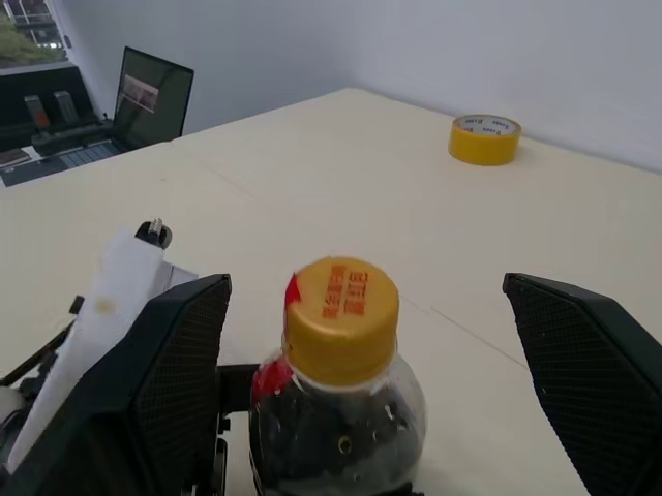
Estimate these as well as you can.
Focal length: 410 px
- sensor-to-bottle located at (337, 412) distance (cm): 10.2
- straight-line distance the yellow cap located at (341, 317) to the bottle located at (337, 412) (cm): 3.0
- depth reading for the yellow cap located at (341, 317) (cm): 8.8
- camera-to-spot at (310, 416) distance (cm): 10.3
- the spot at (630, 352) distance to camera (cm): 6.4
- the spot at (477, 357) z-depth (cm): 27.4
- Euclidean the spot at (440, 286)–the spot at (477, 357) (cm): 7.3
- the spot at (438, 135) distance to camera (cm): 60.0
